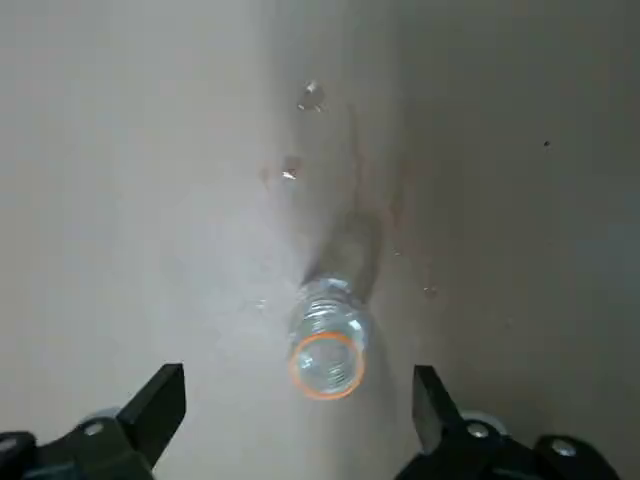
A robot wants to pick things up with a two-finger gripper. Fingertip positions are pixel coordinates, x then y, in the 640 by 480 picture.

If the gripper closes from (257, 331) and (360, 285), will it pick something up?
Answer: No

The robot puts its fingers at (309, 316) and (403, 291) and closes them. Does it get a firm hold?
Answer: No

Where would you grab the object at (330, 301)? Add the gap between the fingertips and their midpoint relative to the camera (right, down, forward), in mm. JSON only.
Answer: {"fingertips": [[278, 343], [376, 346]], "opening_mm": 73, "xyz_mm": [4, 74, 289]}

